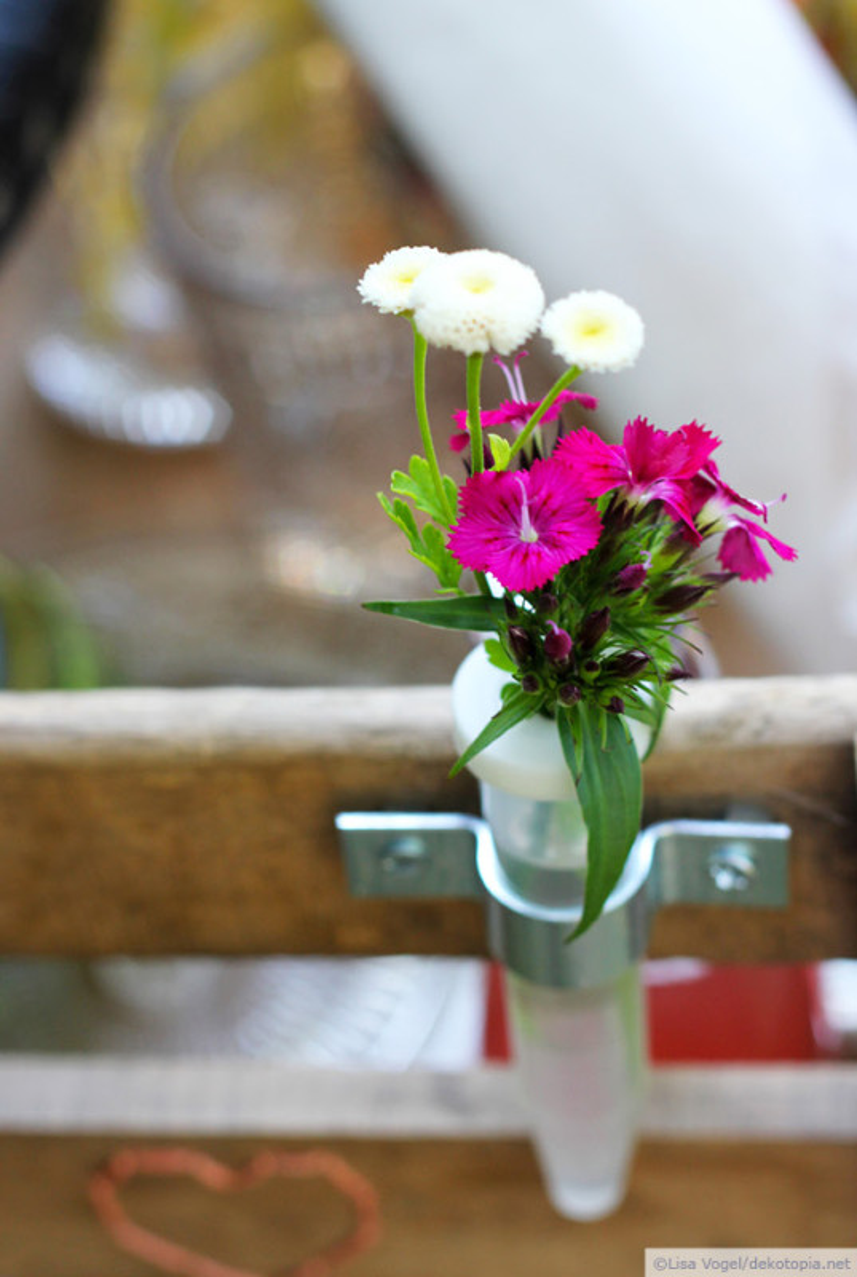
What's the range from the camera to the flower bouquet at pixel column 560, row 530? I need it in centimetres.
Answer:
~25.3 centimetres
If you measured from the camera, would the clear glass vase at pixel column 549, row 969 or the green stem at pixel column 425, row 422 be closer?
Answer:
the green stem
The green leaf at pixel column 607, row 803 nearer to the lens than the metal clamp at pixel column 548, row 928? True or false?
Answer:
true
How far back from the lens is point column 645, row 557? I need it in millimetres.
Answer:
~269 millimetres
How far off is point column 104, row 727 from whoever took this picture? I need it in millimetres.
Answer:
~351 millimetres
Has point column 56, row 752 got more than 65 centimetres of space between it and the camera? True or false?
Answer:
false
